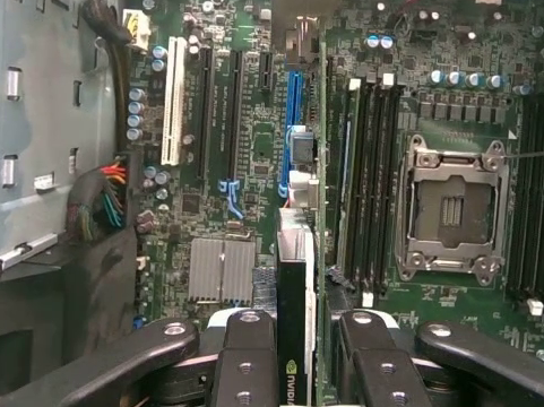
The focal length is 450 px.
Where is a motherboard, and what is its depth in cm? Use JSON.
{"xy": [450, 93], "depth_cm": 30.7}
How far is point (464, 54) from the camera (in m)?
0.307
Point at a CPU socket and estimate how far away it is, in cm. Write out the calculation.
Position in the image: (450, 228)
Edge pixels: (448, 270), (456, 152)
Size in the image = sqrt((456 - 448)^2 + (270 - 152)^2) = 118 px
Real size ≈ 8.3 cm
Depth = focal length * real size / size in the image = 450 * 8.3 / 118 = 31.7 cm
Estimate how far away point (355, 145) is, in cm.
30.5
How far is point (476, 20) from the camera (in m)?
0.306
